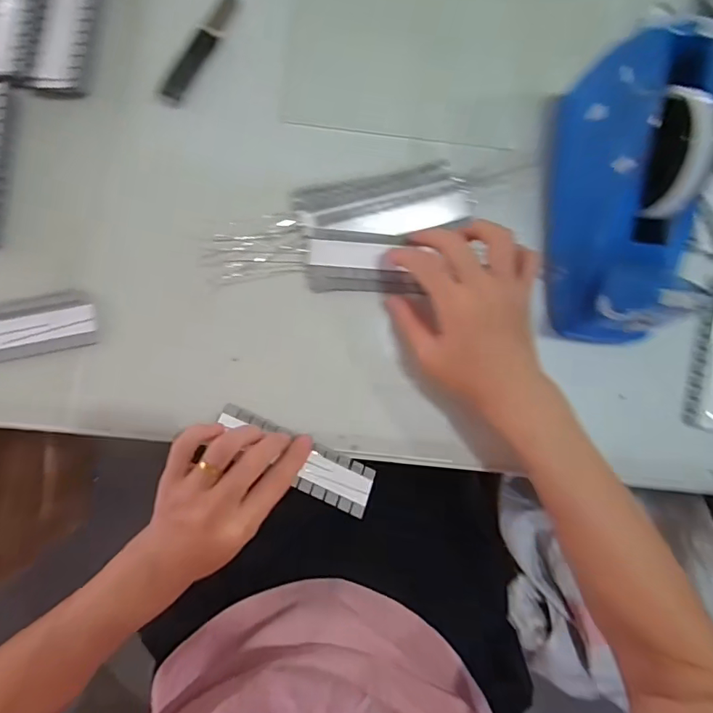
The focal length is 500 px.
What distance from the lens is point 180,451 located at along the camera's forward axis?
342mm

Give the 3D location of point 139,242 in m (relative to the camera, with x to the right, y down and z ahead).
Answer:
(-0.172, -0.091, 0.385)

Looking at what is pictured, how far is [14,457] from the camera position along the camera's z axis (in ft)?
2.45

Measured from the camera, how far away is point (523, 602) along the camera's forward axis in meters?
0.87

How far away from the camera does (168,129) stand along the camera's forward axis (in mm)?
397

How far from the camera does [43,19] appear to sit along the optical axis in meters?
0.38

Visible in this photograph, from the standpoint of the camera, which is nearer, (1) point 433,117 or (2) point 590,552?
(2) point 590,552

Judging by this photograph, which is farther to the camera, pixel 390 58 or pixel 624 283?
pixel 390 58

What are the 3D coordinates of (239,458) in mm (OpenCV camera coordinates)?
(-81, 69, 344)

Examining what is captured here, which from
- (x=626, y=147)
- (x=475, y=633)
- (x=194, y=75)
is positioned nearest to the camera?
(x=626, y=147)

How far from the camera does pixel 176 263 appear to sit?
38.9cm

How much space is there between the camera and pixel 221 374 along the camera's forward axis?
1.293ft

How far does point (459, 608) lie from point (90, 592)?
327mm

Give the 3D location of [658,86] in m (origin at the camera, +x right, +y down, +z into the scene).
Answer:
(0.201, -0.182, 0.337)

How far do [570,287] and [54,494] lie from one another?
3.088 ft

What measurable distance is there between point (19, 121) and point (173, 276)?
0.562 ft

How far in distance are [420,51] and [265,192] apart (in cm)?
17.8

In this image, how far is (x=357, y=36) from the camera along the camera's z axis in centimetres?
41.4

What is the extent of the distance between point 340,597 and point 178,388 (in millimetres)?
216

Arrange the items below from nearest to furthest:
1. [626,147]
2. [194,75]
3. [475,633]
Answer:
[626,147] → [194,75] → [475,633]

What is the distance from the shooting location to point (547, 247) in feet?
1.38

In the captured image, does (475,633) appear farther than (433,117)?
Yes

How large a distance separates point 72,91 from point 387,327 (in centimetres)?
31.9
